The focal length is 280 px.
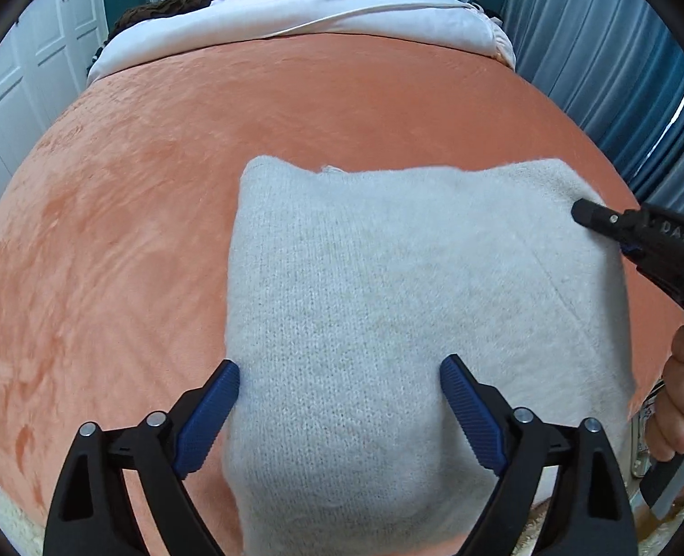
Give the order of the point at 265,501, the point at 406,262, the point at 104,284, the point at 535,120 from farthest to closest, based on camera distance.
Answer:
the point at 535,120 > the point at 104,284 > the point at 406,262 > the point at 265,501

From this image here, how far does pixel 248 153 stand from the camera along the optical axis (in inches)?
10.82

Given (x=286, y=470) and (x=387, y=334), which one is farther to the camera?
(x=387, y=334)

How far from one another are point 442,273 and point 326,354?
0.08m

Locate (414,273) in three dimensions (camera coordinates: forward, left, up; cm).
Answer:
(14.9, -4.0, 0.2)

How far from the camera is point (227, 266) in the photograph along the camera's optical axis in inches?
8.11

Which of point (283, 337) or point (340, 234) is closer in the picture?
point (283, 337)

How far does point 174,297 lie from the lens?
0.616 feet

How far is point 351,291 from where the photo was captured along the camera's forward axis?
135 millimetres

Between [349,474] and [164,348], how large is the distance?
0.16 meters

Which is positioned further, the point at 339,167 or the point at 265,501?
the point at 339,167

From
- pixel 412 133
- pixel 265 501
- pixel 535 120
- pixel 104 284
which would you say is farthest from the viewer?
pixel 535 120

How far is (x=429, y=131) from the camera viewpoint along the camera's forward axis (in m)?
0.35

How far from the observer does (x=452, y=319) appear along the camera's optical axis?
139mm

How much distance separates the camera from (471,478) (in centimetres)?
9.9

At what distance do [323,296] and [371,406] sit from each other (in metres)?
0.06

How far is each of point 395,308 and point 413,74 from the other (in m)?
0.60

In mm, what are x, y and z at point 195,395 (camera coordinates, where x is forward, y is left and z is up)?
(82, 52, -41)

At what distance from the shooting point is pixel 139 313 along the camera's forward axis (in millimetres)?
177

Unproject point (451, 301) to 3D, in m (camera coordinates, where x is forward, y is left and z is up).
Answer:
(0.144, -0.060, -0.013)

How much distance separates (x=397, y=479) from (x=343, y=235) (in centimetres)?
12.8

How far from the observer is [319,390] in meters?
0.11

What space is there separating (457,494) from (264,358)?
4.61 inches
